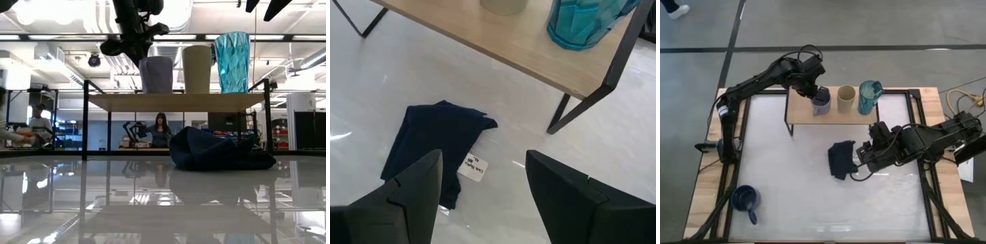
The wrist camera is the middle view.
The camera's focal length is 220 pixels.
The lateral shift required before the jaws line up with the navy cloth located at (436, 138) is 5.8 centimeters to the left.
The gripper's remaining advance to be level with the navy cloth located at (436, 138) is 20.9 centimeters.
